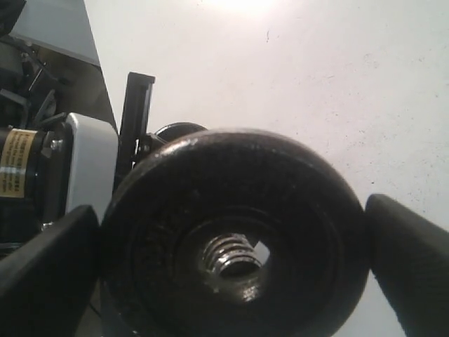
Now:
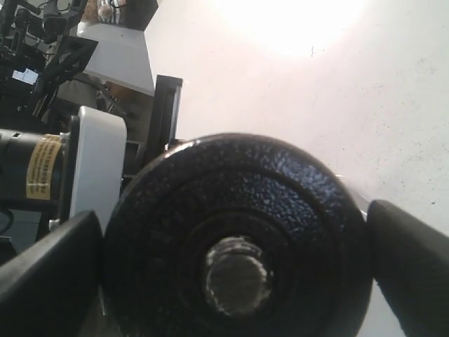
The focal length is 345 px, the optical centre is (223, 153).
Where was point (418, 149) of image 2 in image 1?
[362, 135]
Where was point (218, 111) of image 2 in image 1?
[174, 90]
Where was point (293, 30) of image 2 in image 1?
[249, 13]
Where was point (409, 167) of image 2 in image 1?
[354, 151]
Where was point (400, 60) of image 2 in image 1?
[348, 53]
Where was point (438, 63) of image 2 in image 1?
[380, 59]
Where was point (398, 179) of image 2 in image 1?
[344, 162]
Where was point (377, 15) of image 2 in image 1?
[329, 7]
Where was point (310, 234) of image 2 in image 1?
moved
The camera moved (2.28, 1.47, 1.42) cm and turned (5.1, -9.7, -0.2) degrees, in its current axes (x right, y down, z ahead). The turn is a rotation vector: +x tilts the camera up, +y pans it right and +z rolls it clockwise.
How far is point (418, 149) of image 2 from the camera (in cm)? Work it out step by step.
Same point in image 1: (362, 135)
Lens distortion: small
With the camera's turn undone = (362, 135) rotated by (-5.1, 9.7, 0.2) degrees = (436, 166)
Shift in x = 436 - 418 = 18 px
Pixels from centre = 436 - 223 = 213 px
Depth = (focal length * move right - pixels from centre * move ahead) / shift = (345 * 2.28 - 213 * 1.42) / 18 = (786.6 - 302.46) / 18 = 484.14 / 18 = 26.9 cm
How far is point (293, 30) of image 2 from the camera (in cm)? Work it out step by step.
Same point in image 1: (249, 13)
Lens distortion: small
With the camera's turn undone = (249, 13) rotated by (-5.1, 9.7, 0.2) degrees = (308, 45)
Shift in x = 308 - 293 = 15 px
Pixels from centre = 308 - 223 = 85 px
Depth = (focal length * move right - pixels from centre * move ahead) / shift = (345 * 2.28 - 85 * 1.42) / 15 = (786.6 - 120.7) / 15 = 665.9 / 15 = 44.4 cm
